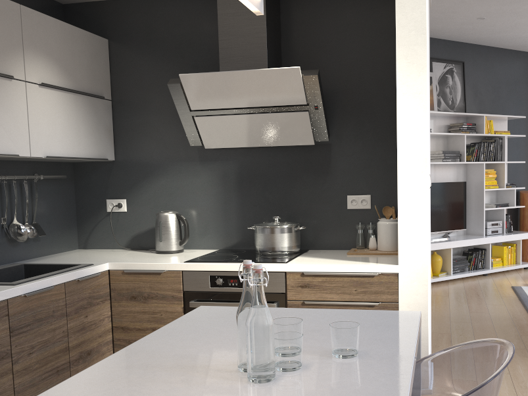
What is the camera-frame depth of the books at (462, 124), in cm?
741.6
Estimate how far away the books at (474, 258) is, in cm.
753.3
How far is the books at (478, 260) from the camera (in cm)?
756.6
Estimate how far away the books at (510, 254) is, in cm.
793.2
